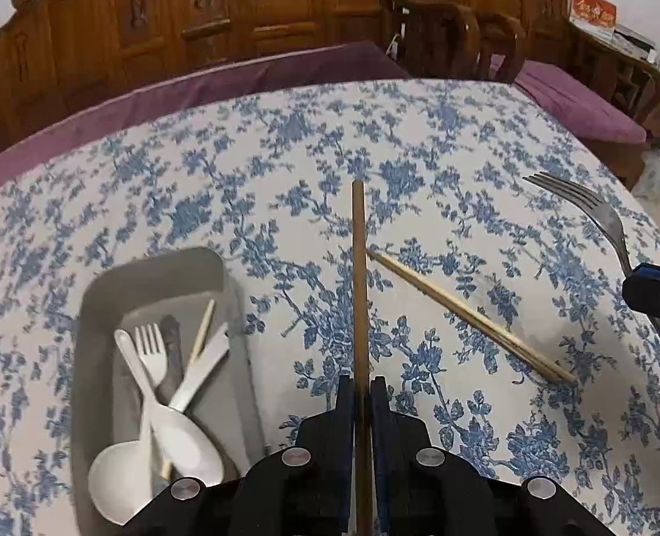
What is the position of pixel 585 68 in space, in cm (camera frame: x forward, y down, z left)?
(99.0, -83.4, -98.3)

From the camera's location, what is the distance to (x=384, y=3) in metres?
0.938

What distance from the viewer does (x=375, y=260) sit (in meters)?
0.309

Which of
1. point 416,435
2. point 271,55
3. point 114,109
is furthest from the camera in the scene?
point 271,55

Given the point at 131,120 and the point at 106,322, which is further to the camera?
the point at 131,120

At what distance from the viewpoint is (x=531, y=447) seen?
200mm

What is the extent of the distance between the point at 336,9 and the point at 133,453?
1241mm

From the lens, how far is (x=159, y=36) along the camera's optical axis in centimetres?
88.3

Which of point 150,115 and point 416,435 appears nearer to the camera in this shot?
point 416,435

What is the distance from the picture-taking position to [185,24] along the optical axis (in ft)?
2.901

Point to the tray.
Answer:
(93, 310)

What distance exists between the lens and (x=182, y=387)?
0.216 metres

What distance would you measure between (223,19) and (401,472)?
4.084ft

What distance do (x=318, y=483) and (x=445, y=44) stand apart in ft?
2.912

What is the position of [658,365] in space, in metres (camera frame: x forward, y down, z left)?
(0.223, 0.087, -0.312)

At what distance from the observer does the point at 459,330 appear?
263 millimetres

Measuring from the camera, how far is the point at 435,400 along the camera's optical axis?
22.8 cm

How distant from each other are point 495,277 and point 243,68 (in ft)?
3.128

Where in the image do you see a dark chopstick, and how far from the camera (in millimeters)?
(359, 275), 152 millimeters
